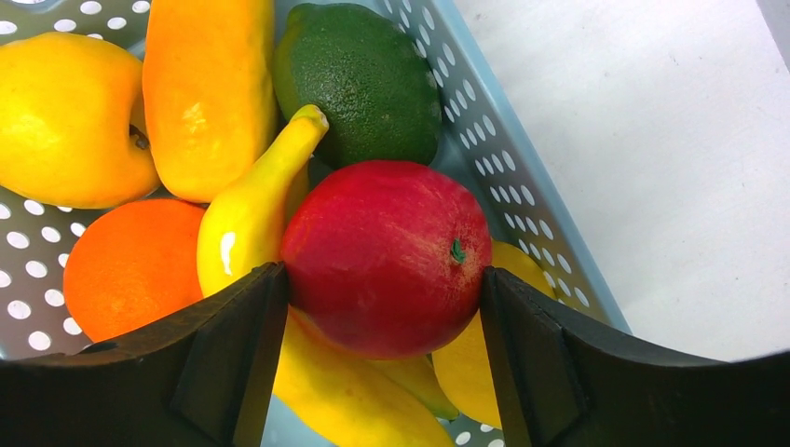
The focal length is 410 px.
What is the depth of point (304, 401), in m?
0.17
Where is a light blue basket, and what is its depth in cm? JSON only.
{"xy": [523, 187], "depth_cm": 15.2}
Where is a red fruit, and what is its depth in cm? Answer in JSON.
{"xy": [383, 232], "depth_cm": 12.7}
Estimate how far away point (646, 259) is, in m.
0.22
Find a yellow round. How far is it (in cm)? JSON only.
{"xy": [65, 121], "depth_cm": 15.8}
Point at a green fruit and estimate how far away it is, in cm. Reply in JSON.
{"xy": [363, 78], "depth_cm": 15.9}
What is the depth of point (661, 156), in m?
0.22
